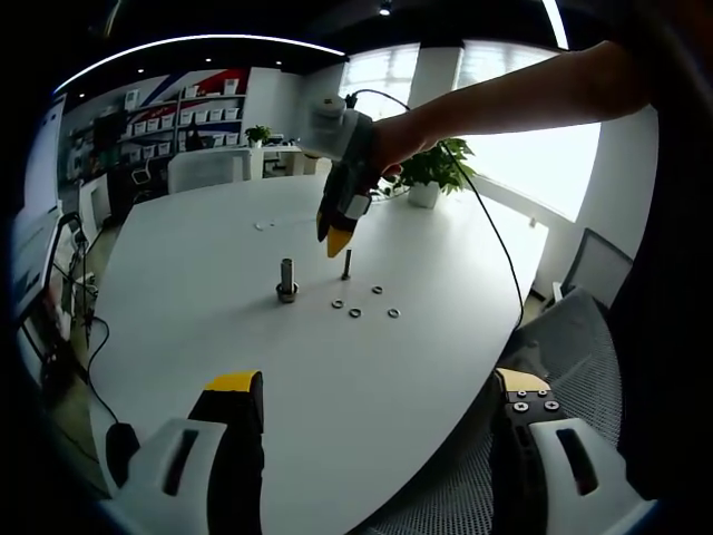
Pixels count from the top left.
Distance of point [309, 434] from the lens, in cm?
19.6 centimetres.
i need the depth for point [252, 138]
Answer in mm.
2662 millimetres.
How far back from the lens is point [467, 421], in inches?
9.1 inches.
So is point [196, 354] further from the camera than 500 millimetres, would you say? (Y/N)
N.
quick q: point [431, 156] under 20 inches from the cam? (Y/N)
N.
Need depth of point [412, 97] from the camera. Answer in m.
2.630 metres.
